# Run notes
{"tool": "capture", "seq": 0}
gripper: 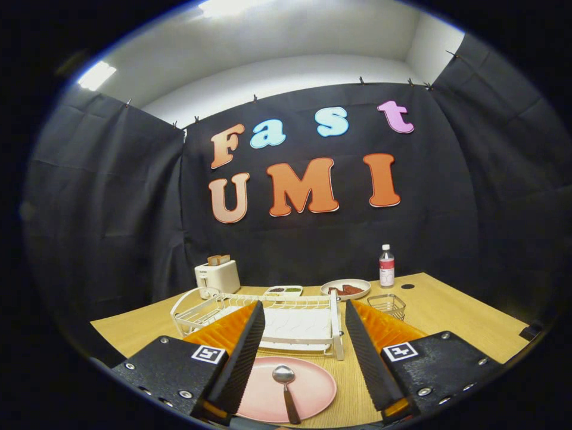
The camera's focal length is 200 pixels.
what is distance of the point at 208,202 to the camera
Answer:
1.104m.
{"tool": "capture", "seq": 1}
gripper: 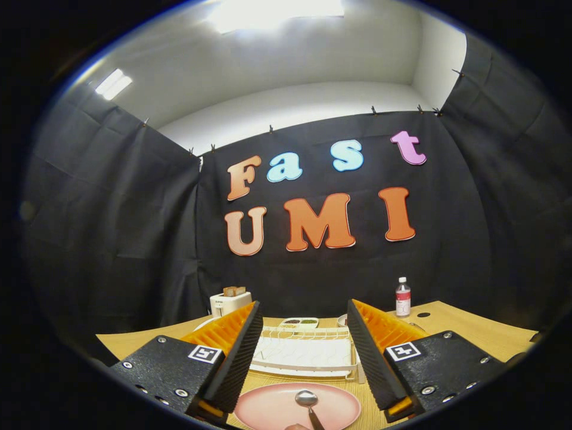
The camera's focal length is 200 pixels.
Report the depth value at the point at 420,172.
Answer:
0.827m.
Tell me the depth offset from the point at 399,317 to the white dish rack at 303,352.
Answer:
-0.141m.
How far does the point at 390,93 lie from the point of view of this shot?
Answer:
1.379m.
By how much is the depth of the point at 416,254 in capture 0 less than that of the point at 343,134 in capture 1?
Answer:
0.303m.
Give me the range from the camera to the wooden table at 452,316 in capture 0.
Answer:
0.272m.
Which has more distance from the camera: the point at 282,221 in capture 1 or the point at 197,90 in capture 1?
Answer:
The point at 197,90 in capture 1.
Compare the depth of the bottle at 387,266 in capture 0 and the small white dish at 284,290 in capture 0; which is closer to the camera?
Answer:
The bottle.
